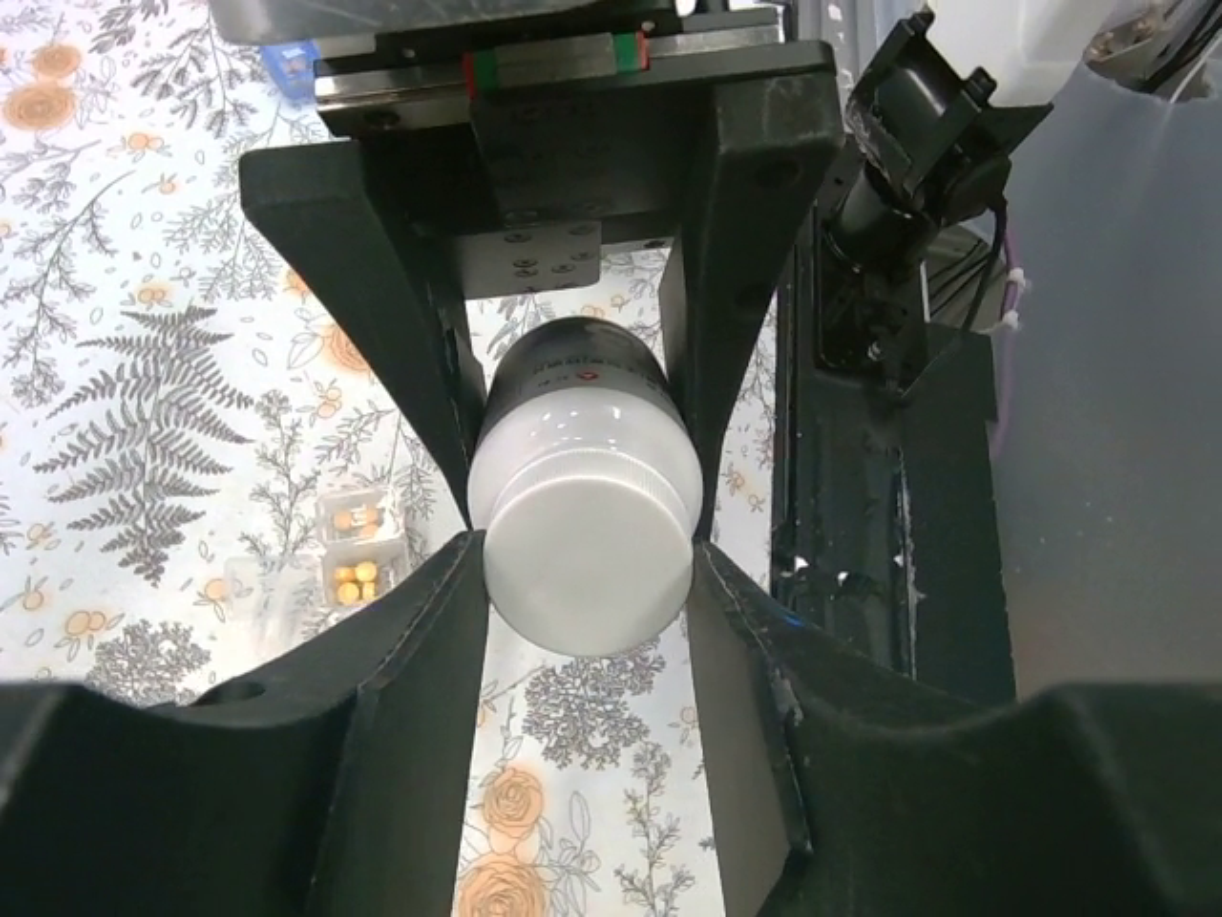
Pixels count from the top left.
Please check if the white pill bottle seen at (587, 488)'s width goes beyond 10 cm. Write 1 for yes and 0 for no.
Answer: 0
